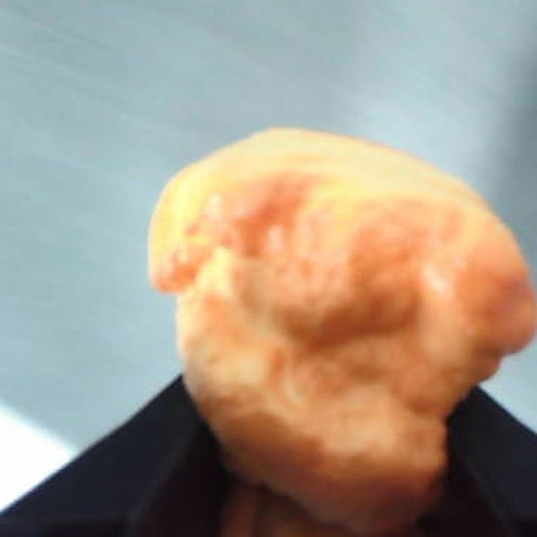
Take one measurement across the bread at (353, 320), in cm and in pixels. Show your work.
True size ~ 5.3 cm
Opposite edges: (252, 137), (442, 478)
Apparent size = sqrt((442 - 252)**2 + (478 - 137)**2) = 390 px
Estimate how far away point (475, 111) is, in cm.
21.4
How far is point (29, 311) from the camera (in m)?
0.272
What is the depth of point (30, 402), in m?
0.274
